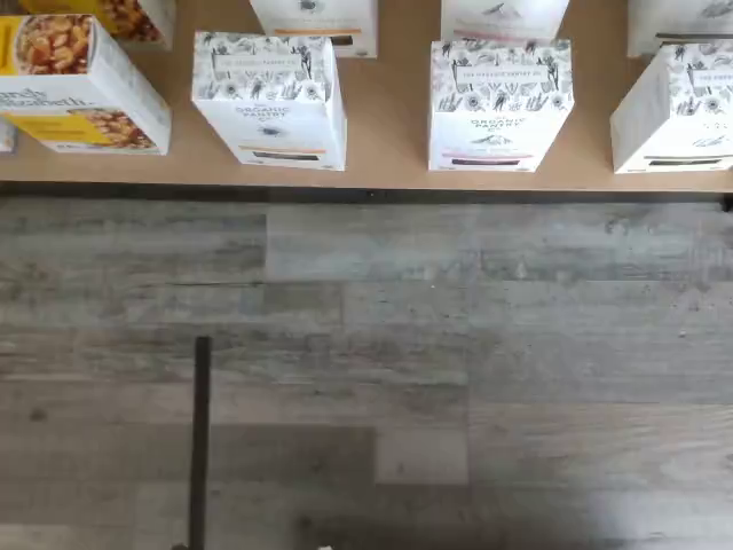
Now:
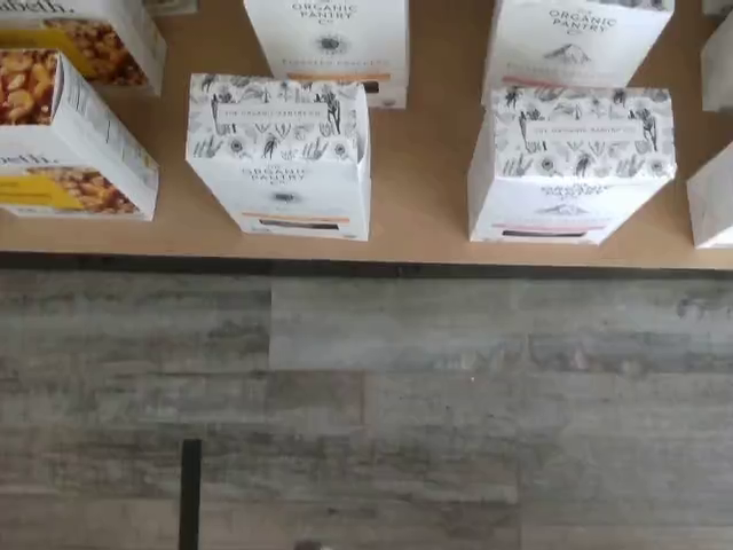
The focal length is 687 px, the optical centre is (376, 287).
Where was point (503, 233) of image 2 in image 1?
[452, 161]
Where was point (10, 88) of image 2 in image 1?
[56, 45]
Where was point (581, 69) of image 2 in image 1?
[513, 23]
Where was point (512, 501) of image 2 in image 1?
[462, 383]
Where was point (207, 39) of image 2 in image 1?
[209, 0]
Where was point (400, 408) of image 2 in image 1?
[373, 311]
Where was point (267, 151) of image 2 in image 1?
[255, 93]
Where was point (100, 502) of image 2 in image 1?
[129, 386]
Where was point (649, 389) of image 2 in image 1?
[578, 293]
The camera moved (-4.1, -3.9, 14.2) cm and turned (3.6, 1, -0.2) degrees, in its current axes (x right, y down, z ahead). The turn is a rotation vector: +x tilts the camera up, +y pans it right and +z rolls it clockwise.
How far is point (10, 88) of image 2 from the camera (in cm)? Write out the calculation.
Same point in image 1: (56, 45)
Lens distortion: small
Without the rotation = (56, 45) rotated by (-3.6, -1, 0.2) degrees = (49, 90)
Shift in x = 49 - 10 = 39 px
Pixels from centre = 49 - 376 = -327 px
Depth = (focal length * move right - pixels from centre * move ahead) / shift = (687 * (-4.1) - (-327) * 14.2) / 39 = (-2816.7 - (-4643.4)) / 39 = 1826.7 / 39 = 46.8 cm
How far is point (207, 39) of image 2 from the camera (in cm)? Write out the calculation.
Same point in image 1: (209, 0)
Lens distortion: small
Without the rotation = (209, 0) rotated by (-3.6, -1, 0.2) degrees = (201, 48)
Shift in y = 48 - 39 = 9 px, too small to triangulate
Depth by eye: about 69.7 cm
